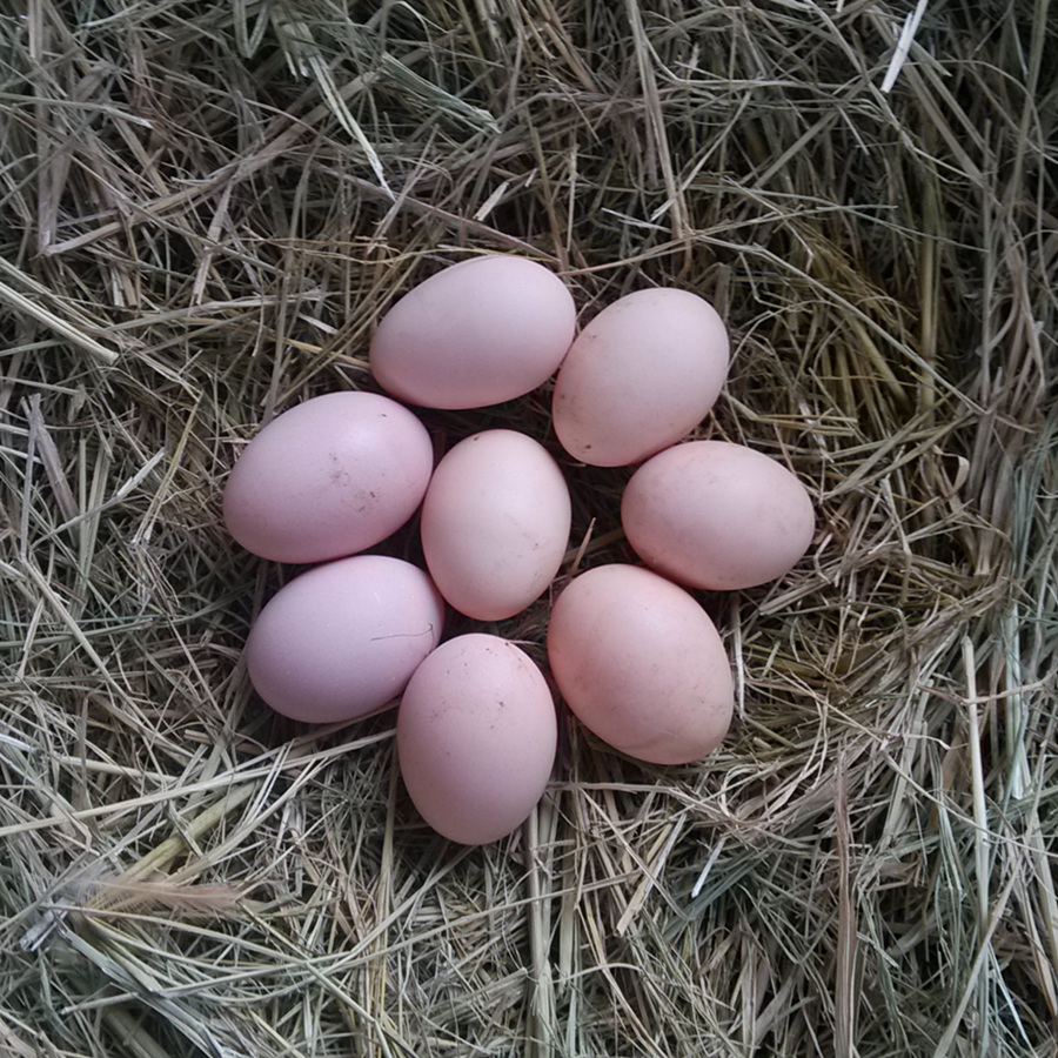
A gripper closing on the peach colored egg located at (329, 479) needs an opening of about 4.2 cm.
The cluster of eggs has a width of 15.1 cm.
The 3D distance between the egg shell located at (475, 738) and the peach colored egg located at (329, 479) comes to 7.8 cm.
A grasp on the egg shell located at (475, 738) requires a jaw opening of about 4.1 cm.
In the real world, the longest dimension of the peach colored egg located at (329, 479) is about 5.8 cm.
